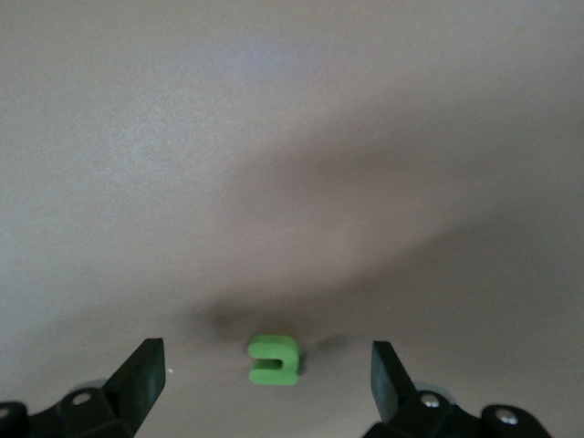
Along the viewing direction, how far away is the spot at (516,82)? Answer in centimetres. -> Roughly 14.6 centimetres.
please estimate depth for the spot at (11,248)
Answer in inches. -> It's roughly 6.9 inches from the lens.
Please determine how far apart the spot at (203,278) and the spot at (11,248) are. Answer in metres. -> About 0.099 metres.
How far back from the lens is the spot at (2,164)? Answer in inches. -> Roughly 6.6 inches from the viewpoint.
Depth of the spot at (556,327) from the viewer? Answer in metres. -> It's 0.167 metres away.
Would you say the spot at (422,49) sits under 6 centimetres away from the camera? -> no
